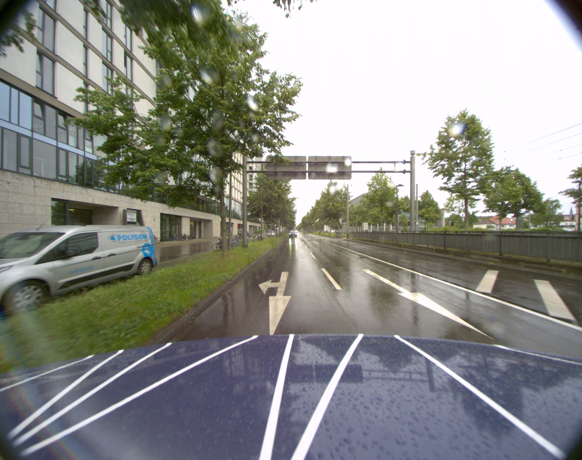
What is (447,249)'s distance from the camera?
10527 mm

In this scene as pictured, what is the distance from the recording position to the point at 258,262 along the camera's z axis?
34.9 feet

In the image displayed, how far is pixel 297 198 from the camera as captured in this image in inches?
1561

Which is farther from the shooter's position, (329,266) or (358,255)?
(358,255)

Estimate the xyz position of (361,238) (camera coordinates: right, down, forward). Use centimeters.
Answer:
(819, 75, 2420)

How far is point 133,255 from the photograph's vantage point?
658 centimetres

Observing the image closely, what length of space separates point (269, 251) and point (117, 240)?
10272mm

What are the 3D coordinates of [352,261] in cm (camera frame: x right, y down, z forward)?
(315, 153, 1073)

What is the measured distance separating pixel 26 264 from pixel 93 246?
1337 mm

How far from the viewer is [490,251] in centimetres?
817

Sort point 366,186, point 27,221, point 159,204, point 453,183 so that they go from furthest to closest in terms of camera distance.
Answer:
point 159,204
point 366,186
point 27,221
point 453,183

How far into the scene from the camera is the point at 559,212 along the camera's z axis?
64.6 metres

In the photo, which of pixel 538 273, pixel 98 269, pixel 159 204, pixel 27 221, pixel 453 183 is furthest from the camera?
pixel 159 204

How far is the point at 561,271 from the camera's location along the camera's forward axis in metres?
5.98

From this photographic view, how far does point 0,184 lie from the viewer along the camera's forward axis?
1134 centimetres

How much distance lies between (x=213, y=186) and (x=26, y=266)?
20.9ft

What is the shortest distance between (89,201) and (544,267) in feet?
86.3

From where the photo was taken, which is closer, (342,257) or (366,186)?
(342,257)

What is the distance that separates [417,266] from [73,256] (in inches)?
627

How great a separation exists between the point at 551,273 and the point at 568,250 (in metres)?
0.78

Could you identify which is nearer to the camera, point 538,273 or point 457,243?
point 538,273

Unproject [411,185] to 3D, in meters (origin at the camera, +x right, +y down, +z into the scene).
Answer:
(8.62, -3.40, 14.79)

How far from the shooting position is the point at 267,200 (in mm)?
31160
